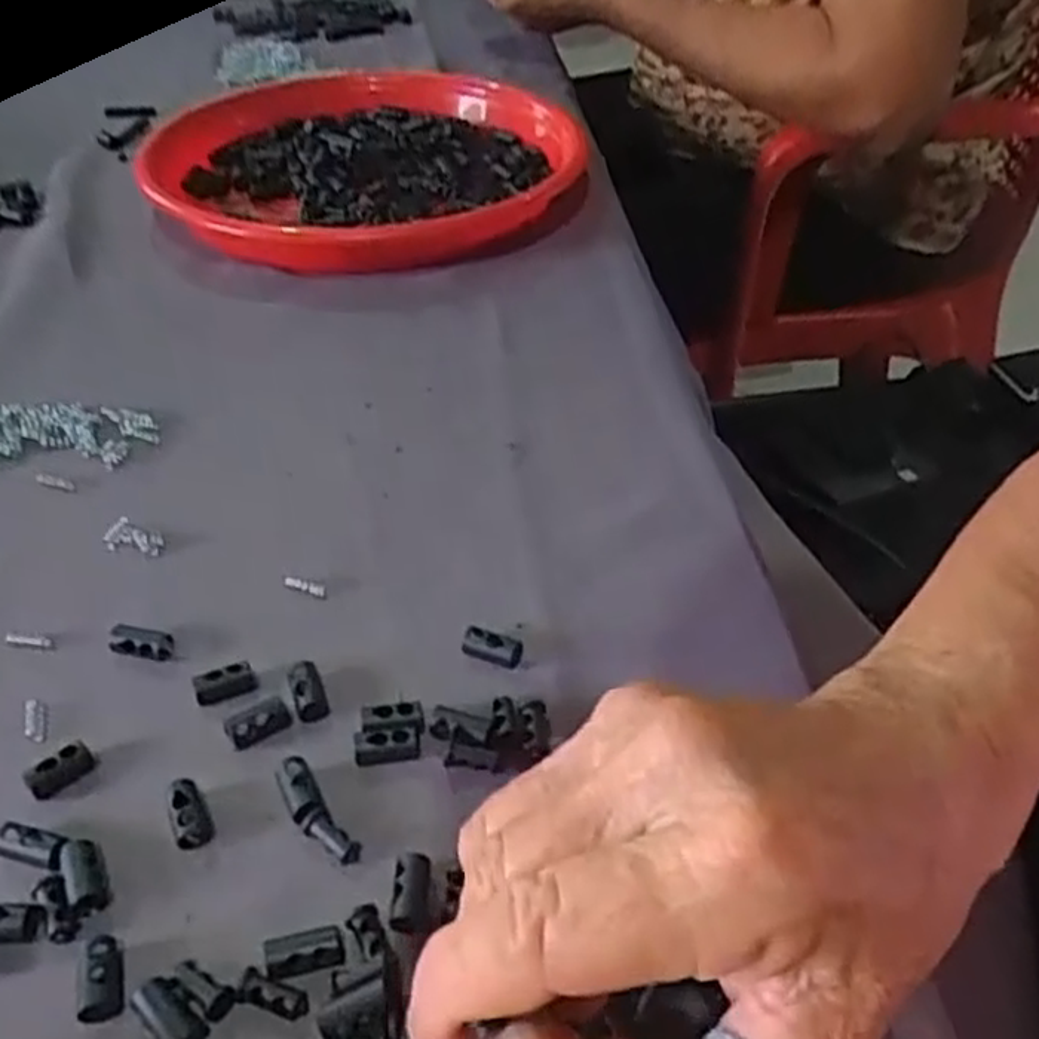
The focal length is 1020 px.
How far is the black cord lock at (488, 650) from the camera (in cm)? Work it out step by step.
Edge pixels: (462, 639), (522, 655)
Actual span: about 2.0 cm
Apparent span = sqrt((522 - 462)^2 + (655 - 639)^2) = 62 px
Distance from the camera = focal length * actual span / apparent span = 1020 * 2.0 / 62 = 32.9 cm
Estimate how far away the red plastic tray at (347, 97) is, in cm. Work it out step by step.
Edge pixels: (134, 172), (587, 172)
Actual span: about 26.2 cm
Apparent span = 587 - 134 = 453 px
Distance from the camera = focal length * actual span / apparent span = 1020 * 26.2 / 453 = 59.0 cm
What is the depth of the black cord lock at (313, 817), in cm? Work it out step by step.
Edge pixels: (283, 759), (351, 864)
Actual span: about 3.4 cm
Apparent span = sqrt((351 - 283)^2 + (864 - 759)^2) = 125 px
Distance from the camera = focal length * actual span / apparent span = 1020 * 3.4 / 125 = 27.7 cm
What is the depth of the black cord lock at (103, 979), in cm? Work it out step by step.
Edge pixels: (103, 934), (100, 1023)
Actual span: about 2.1 cm
Apparent span = sqrt((103 - 100)^2 + (1023 - 934)^2) = 89 px
Distance from the camera = focal length * actual span / apparent span = 1020 * 2.1 / 89 = 24.1 cm
